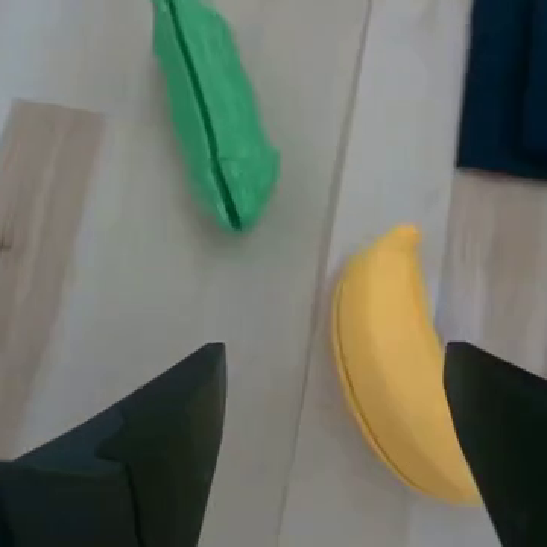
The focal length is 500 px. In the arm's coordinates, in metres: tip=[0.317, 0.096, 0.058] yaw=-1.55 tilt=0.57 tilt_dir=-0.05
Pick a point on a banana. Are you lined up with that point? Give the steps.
Banana: at (388, 351)
Spot straight below the gripper: (311, 368)
Gap right in the picture ≈ 0.022 m
Gap up in the picture ≈ 0.005 m
Picture right, in the arm's axes = (cos(yaw), sin(yaw)) = (cos(-1.55), sin(-1.55)) = (0.021, -1.000)
Picture up, in the arm's axes = (-sin(yaw), cos(yaw)) = (1.000, 0.021)
Move = gap right × picture right + gap up × picture up = 0.022 × (0.021, -1.000) + 0.005 × (1.000, 0.021) = (0.005, -0.022) m
Goal = tip + move = (0.317, 0.096) + (0.005, -0.022) = (0.322, 0.074) m
Length of the move = √(0.005² + (-0.022)²) = 0.023 m
Lined up (within 0.02 m)? 0.023 ≥ 0.02, so no
